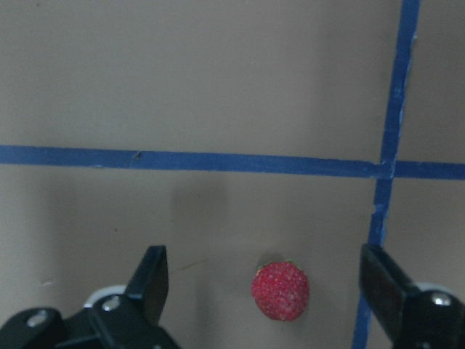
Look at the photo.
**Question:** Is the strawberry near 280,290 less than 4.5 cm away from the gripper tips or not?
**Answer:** Yes.

